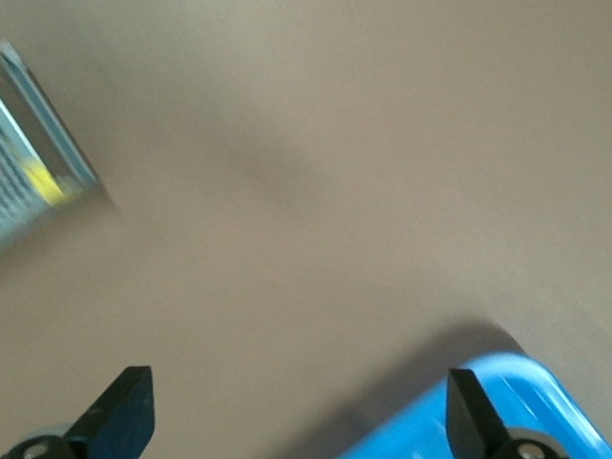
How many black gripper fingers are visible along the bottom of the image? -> Two black gripper fingers are visible.
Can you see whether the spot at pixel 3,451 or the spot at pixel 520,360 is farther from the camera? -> The more distant is the spot at pixel 3,451.
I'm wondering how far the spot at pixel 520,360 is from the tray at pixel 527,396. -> Best guess: 4.1 cm.
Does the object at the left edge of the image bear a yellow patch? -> Yes, it does.
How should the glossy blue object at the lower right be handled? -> It should be grasped gently but securely, as its smooth surface may be slippery.
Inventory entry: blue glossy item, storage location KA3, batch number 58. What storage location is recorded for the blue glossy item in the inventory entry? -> KA3
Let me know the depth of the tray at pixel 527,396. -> 30.0 cm, roughly.
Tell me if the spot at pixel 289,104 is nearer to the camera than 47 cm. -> Yes.
